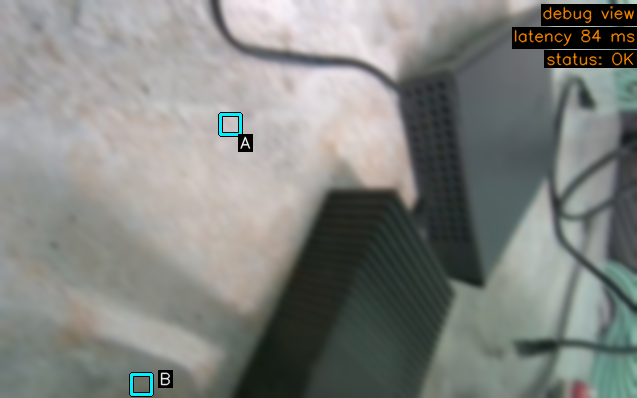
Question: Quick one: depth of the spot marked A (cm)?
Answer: ~10.6cm

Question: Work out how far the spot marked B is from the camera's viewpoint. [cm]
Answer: ~8.1cm

